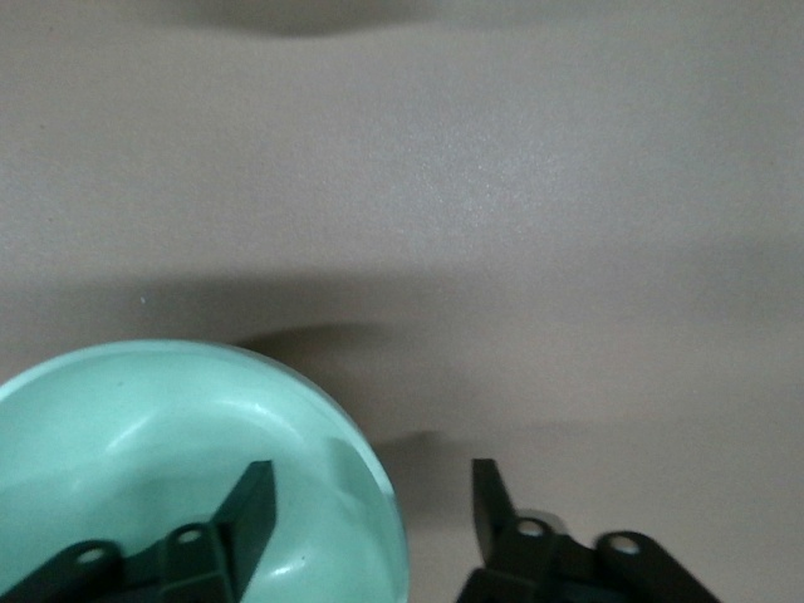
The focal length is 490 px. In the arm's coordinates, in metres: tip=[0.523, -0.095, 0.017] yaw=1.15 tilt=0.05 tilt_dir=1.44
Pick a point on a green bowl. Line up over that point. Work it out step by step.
Green bowl: pixel (151, 465)
Spot straight below the gripper: (373, 480)
Error right in the picture ≈ -0.077 m
Error up in the picture ≈ 0.004 m
Picture right, in the arm's axes = (cos(yaw), sin(yaw)) = (cos(1.15), sin(1.15)) = (0.408, 0.913)
Picture up, in the arm's axes = (-sin(yaw), cos(yaw)) = (-0.913, 0.408)
Move = error right × picture right + error up × picture up = -0.077 × (0.408, 0.913) + 0.004 × (-0.913, 0.408) = (-0.035, -0.069) m
New position = tip + move = (0.523, -0.095) + (-0.035, -0.069) = (0.488, -0.164) m
Distance to move = √((-0.035)² + (-0.069)²) = 0.077 m
Lined up before the move (within 0.02 m)? 0.077 ≥ 0.02, so no
